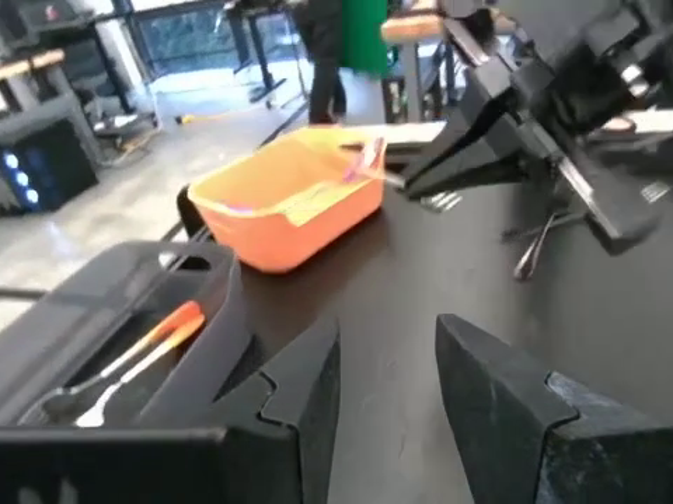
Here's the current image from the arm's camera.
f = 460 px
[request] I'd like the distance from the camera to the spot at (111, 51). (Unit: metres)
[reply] Depth: 4.202 m.
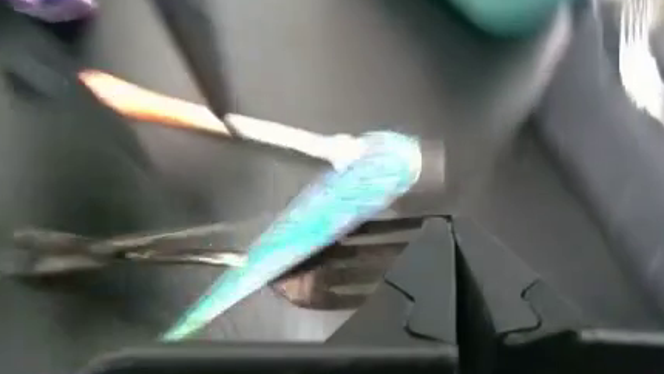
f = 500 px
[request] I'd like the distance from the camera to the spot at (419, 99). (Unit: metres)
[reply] Depth: 0.295 m.
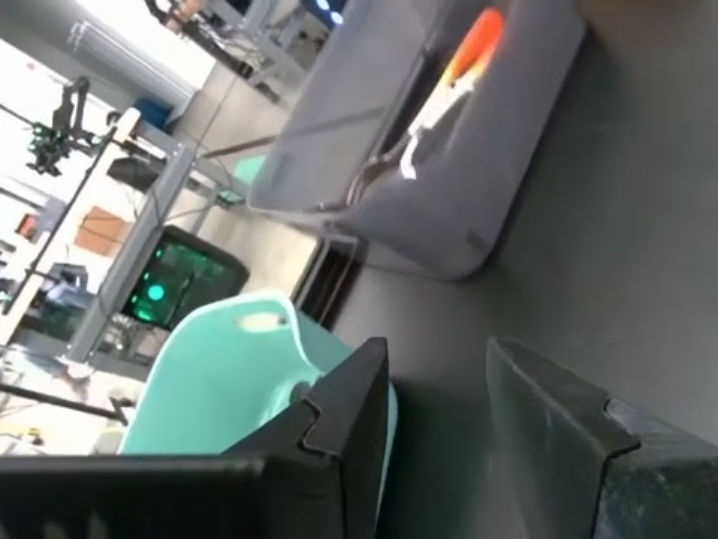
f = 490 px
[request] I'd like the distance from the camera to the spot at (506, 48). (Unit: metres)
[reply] Depth: 0.219 m.
